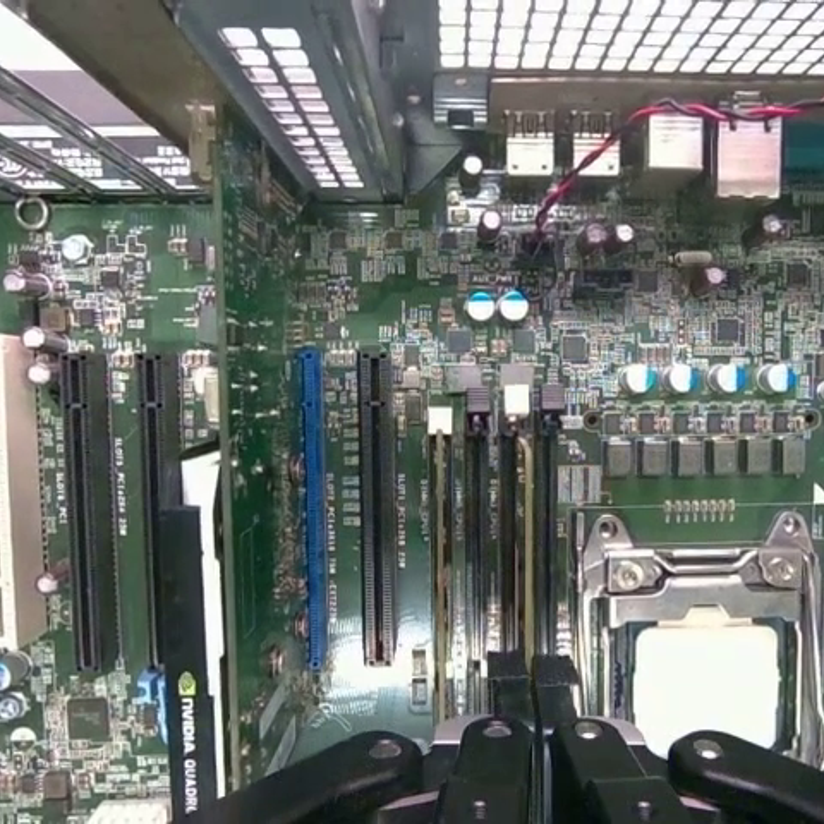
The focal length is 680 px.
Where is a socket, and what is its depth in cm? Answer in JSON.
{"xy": [706, 678], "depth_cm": 19.9}
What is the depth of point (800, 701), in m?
0.205
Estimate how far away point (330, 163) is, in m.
0.161
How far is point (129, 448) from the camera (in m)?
0.195
